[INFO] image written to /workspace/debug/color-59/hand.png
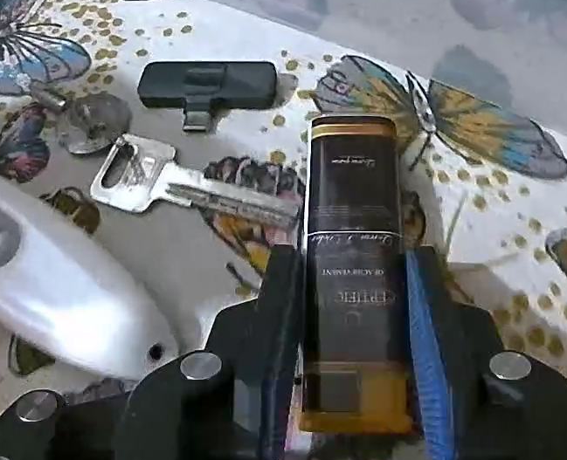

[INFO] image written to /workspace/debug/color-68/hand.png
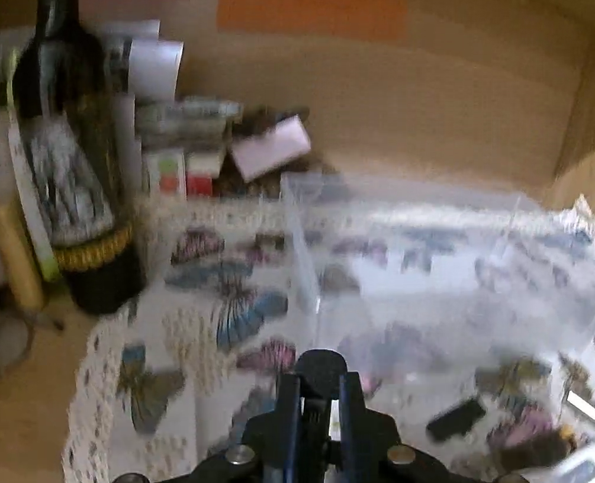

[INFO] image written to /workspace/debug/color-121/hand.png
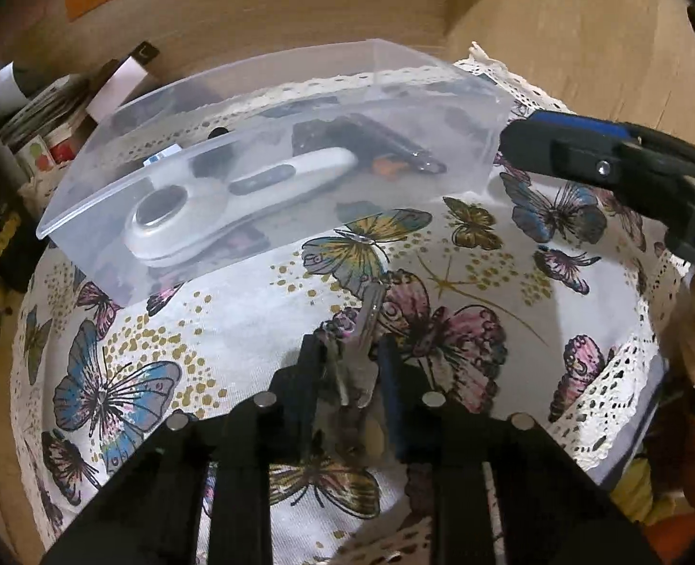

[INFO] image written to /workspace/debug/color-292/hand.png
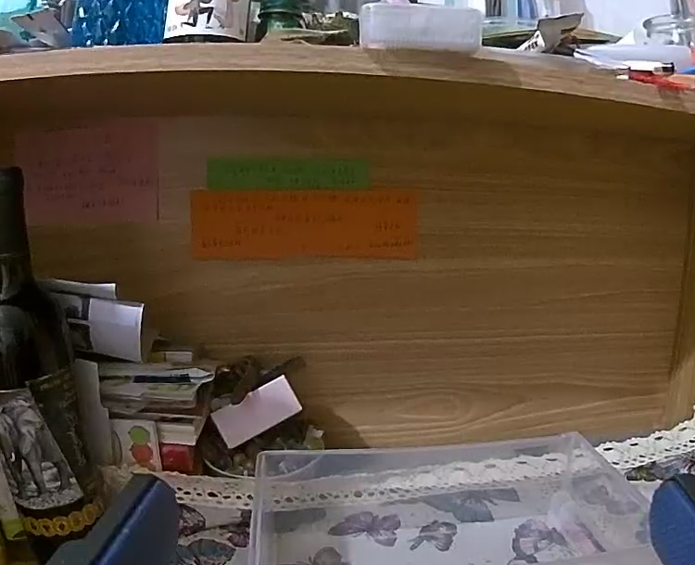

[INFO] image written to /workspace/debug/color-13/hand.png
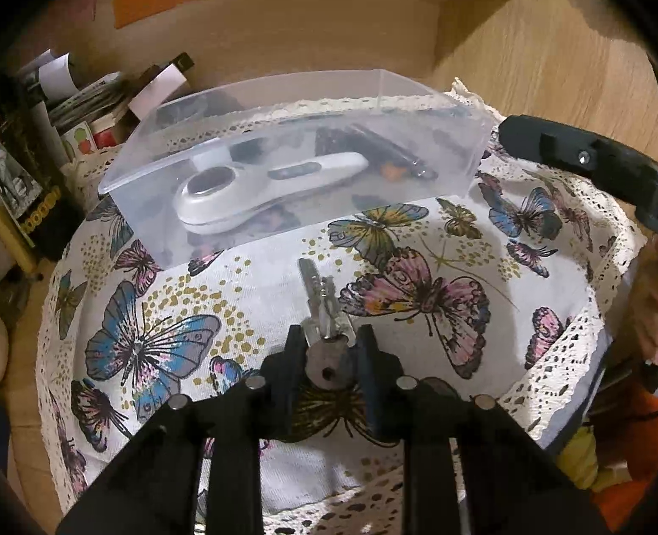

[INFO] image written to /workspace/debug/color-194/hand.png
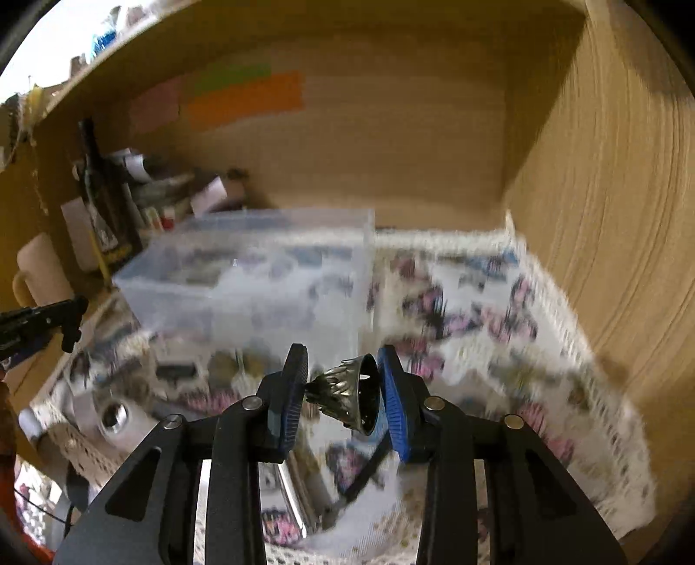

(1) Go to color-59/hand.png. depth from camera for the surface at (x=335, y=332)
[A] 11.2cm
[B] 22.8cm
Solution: [A]
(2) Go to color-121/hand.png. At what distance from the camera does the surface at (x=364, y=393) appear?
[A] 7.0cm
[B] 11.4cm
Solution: [B]
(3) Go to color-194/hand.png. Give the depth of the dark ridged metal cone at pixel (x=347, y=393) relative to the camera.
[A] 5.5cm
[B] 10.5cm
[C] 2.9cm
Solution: [B]
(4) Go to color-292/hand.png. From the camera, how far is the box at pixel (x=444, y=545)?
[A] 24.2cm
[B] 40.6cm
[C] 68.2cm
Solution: [B]
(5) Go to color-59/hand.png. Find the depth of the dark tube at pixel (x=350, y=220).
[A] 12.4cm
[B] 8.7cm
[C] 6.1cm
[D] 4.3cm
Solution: [A]
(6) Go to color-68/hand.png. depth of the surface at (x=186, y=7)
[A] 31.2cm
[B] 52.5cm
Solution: [A]
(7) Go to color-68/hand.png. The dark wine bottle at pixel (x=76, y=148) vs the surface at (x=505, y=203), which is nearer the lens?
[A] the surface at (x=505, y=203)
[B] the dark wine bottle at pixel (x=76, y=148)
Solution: [B]
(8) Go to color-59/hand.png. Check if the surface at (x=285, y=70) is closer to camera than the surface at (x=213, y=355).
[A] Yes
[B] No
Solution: [B]
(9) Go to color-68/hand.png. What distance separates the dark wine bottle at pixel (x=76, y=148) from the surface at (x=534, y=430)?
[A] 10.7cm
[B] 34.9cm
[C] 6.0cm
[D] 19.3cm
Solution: [B]
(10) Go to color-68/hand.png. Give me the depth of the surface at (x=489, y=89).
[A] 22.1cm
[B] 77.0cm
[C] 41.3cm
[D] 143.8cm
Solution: [C]
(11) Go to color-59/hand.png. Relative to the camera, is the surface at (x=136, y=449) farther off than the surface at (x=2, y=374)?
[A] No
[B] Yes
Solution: [A]
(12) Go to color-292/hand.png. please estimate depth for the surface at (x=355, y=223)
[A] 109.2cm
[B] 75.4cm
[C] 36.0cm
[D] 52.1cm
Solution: [D]
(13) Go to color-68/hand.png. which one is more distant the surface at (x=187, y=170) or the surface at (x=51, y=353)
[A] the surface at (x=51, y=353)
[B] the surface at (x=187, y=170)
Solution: [B]
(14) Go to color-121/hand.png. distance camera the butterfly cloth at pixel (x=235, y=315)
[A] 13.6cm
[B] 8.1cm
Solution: [A]
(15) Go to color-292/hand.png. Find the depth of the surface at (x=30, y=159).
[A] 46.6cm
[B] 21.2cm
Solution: [A]
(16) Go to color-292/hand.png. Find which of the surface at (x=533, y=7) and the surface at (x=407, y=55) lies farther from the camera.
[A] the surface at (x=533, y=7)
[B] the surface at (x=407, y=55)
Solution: [A]
